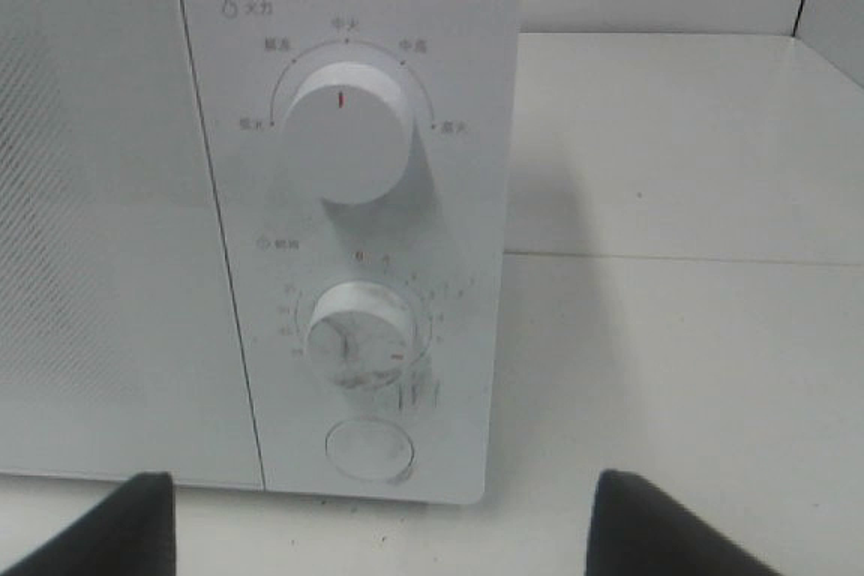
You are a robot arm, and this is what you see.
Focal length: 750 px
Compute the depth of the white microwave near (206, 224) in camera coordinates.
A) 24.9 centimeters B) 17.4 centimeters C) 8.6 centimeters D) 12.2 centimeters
A) 24.9 centimeters
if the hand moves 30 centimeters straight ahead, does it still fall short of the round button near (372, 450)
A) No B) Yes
A) No
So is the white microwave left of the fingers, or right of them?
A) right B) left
B) left
